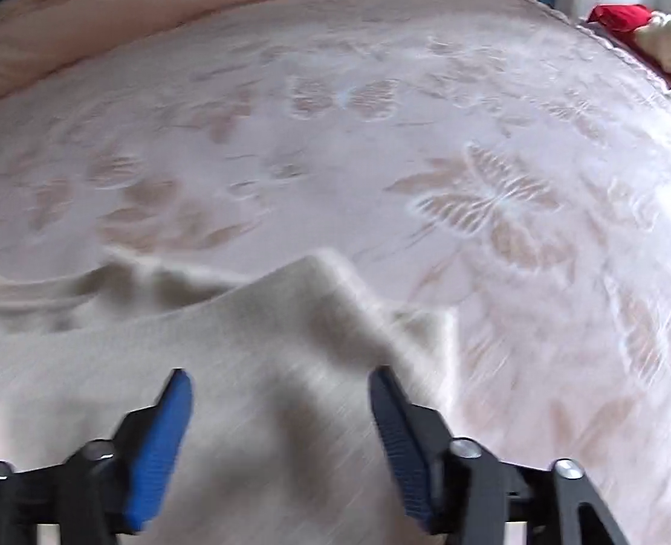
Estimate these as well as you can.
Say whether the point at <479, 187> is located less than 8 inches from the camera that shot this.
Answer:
No.
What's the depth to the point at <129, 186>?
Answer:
11.4 inches.
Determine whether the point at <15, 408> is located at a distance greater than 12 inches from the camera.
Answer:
No.
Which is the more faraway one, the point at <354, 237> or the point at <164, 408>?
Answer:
The point at <354, 237>.
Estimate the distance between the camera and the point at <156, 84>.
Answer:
16.5 inches.
